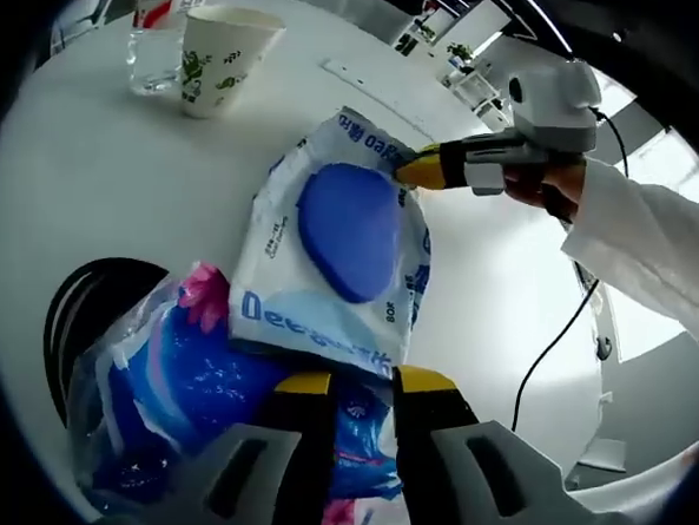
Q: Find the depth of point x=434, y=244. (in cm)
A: 21.9 cm
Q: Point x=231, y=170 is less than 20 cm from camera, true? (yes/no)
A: Yes
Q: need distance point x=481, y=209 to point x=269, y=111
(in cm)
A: 30.5 cm
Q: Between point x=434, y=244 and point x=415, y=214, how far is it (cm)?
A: 3.8 cm
